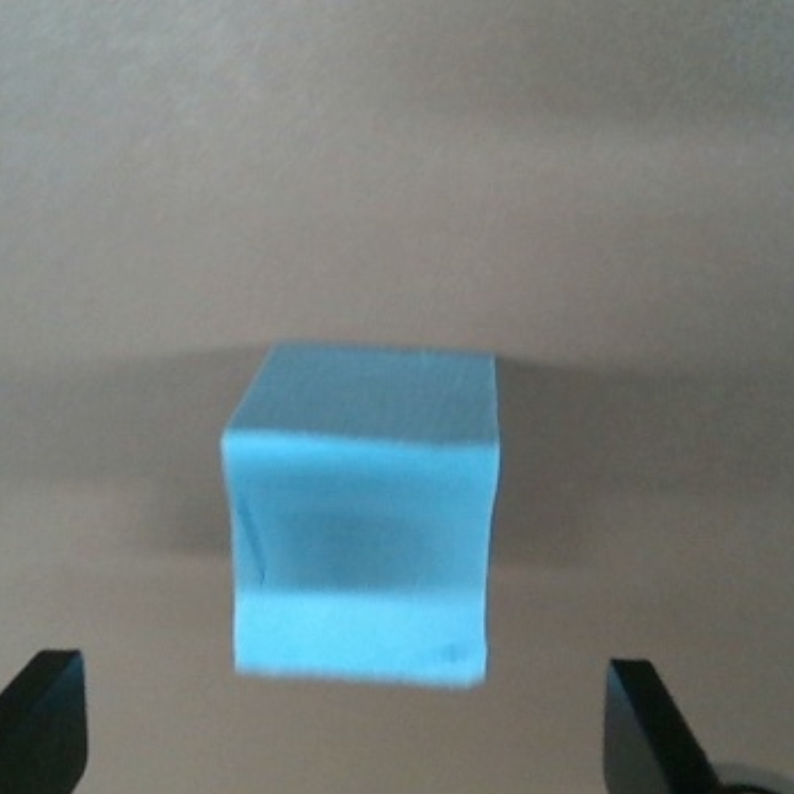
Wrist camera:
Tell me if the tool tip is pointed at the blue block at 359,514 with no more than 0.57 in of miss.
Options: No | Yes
No
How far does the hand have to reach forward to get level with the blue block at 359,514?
21 mm
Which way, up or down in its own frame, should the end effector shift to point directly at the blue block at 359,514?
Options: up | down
up
